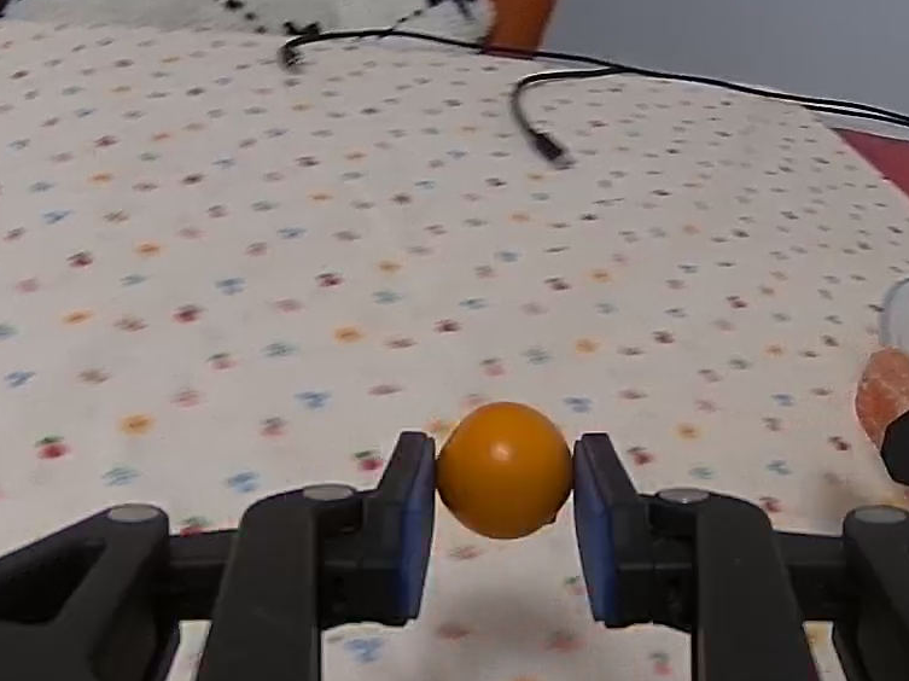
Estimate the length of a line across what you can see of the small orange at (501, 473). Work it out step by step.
Actual span: about 2.3 cm
Opposite edges: (458, 518), (552, 423)
Span in the image = sqrt((552 - 458)^2 + (518 - 423)^2) = 134 px
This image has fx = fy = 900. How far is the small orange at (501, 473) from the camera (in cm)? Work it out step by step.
Distance = focal length * actual span / span in the image = 900 * 2.3 / 134 = 15.4 cm
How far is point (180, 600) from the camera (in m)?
0.093
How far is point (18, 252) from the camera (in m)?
0.274
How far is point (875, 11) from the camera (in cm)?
115.8
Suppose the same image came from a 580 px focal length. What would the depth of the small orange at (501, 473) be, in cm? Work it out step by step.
Distance = focal length * actual span / span in the image = 580 * 2.3 / 134 = 10.0 cm
